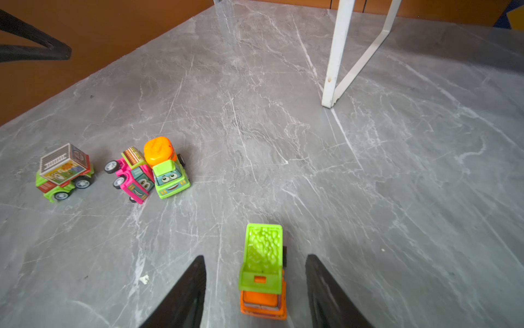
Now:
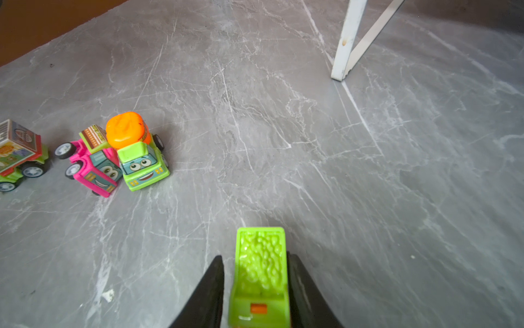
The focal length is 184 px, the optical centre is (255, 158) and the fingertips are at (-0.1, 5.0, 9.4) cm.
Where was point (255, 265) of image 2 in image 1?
[259, 251]
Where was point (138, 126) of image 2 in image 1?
[168, 148]
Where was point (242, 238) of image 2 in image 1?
[250, 231]
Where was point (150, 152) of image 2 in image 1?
[177, 168]
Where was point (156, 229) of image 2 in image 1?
[180, 229]
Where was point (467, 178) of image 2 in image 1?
[430, 187]
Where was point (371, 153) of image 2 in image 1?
[353, 168]
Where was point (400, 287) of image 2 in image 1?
[371, 273]
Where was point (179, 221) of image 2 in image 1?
[198, 223]
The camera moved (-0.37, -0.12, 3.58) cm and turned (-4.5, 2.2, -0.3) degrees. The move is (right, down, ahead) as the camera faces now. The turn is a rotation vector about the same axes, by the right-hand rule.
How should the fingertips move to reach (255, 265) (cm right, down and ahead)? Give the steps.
Match in image 1: (259, 251)
Lens distortion: small
With the camera's turn undone = (259, 251) rotated by (4.5, -2.2, 0.3) degrees = (251, 234)
Parallax in y = 234 − 265 = -31 px
Pixels from centre = 234 − 158 = 76 px
Depth = (focal length × move down − pixels from centre × move ahead) / parallax = (184 × (-0.12) − 76 × 3.58) / (-31) = (-22.08 − 272.08) / (-31) = -294.16 / (-31) = 9.5 cm
Right of the camera ≈ 0.0 cm
Down from the camera ≈ 5.2 cm
Offset = (right, down, depth) − fingertips = (0.0, 5.2, 9.5) − (-0.1, 5.0, 9.4) = (0.1, 0.2, 0.1) cm
If I closed now, would that point be between the fingertips? yes
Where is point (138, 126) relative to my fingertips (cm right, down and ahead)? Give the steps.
Match in image 1: (168, 148)
Lens distortion: small
With the camera's turn undone = (168, 148) rotated by (4.5, -2.2, 0.3) degrees = (159, 133)
Parallax in x = 159 − 138 = 21 px
Pixels from centre = 159 − 255 = -96 px
Depth = (focal length × move right − pixels from centre × move ahead) / parallax = (184 × (-0.37) − (-96) × 3.58) / 21 = (-68.08 − (-343.68)) / 21 = 275.6 / 21 = 13.1 cm
Right of the camera ≈ -8.3 cm
Down from the camera ≈ -2.1 cm
Offset = (right, down, depth) − fingertips = (-8.3, -2.1, 13.1) − (-0.1, 5.0, 9.4) = (-8.2, -7.1, 3.7) cm
If I closed now, would that point be between the fingertips? no
